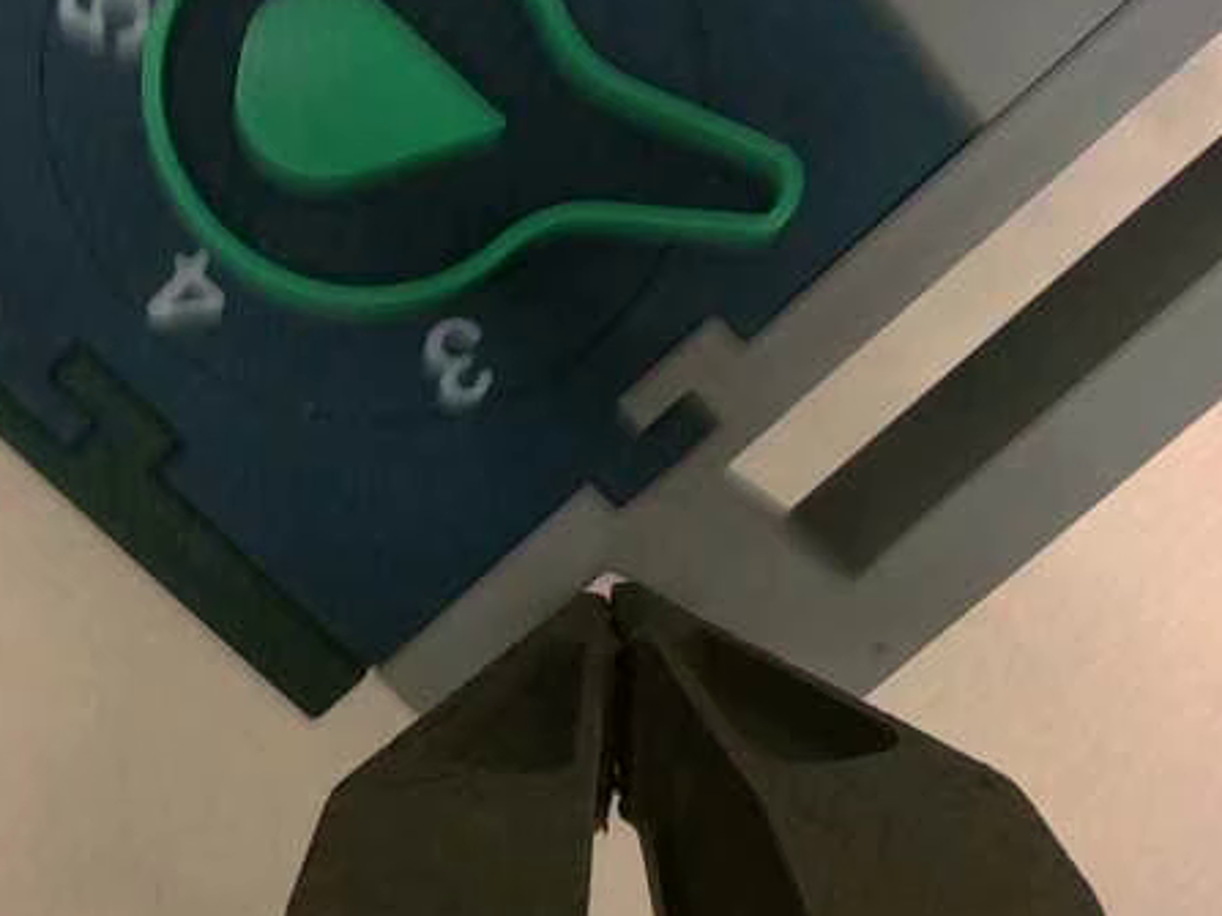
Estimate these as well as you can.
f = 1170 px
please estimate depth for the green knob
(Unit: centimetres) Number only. 13.1
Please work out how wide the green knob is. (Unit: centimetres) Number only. 2.4
